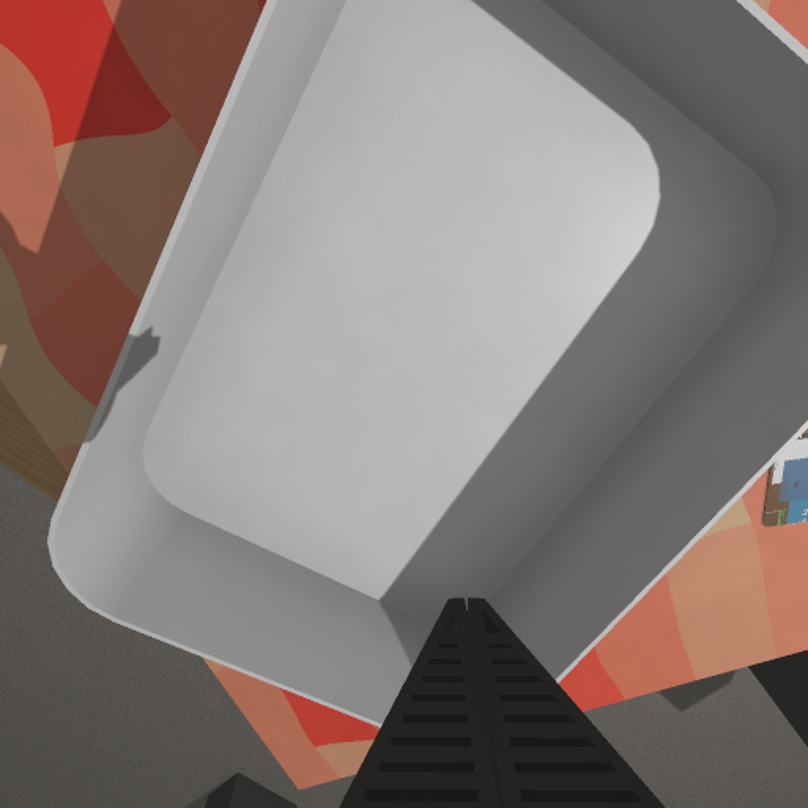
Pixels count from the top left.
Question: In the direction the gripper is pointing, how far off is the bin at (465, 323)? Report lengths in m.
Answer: 0.163 m along the approach axis.

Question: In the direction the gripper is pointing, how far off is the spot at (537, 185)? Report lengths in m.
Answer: 0.165 m along the approach axis.

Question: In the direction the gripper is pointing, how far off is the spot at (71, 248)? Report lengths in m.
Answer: 0.162 m along the approach axis.

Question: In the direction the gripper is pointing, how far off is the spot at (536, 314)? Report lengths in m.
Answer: 0.164 m along the approach axis.

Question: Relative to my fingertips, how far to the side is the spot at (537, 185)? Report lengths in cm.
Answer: 4.2 cm right.

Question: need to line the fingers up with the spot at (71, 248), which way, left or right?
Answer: left

